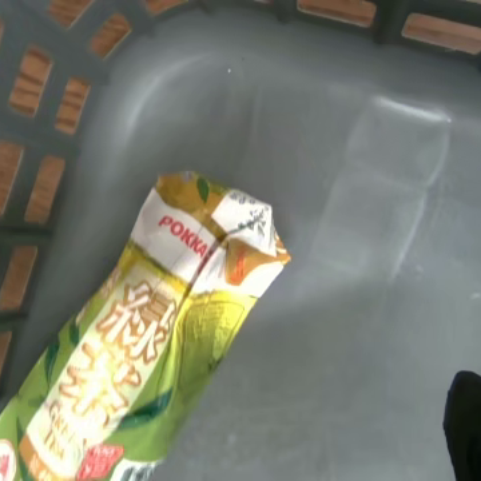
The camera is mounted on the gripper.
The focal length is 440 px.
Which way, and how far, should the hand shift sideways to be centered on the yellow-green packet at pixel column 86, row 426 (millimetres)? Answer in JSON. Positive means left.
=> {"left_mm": 39}
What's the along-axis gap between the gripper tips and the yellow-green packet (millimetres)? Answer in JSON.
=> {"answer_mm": 28}
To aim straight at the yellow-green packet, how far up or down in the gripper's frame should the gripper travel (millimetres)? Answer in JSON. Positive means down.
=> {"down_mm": 42}
